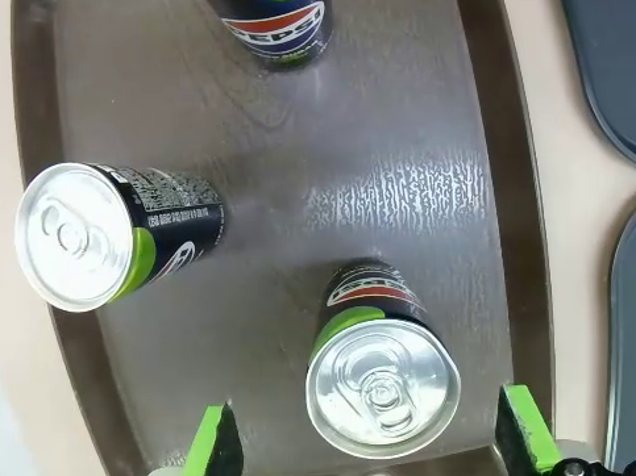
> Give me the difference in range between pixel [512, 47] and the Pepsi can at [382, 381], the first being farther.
8 centimetres
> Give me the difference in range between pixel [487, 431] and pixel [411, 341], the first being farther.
13 centimetres
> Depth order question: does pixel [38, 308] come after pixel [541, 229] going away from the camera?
Yes
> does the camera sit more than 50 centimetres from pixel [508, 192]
No
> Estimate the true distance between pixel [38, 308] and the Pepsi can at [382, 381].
25 centimetres
